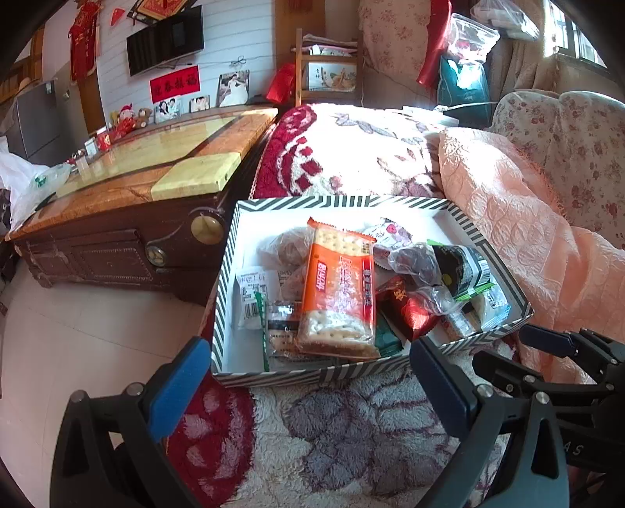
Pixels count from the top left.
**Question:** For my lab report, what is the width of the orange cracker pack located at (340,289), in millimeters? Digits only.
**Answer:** 55

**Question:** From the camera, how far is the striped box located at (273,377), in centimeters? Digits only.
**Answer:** 15.0

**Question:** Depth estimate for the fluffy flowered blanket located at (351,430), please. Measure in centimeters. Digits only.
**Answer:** 14.8

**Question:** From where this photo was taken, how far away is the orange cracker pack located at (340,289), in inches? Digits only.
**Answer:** 7.0

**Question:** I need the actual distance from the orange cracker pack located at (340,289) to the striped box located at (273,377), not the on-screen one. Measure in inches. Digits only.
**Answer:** 3.1

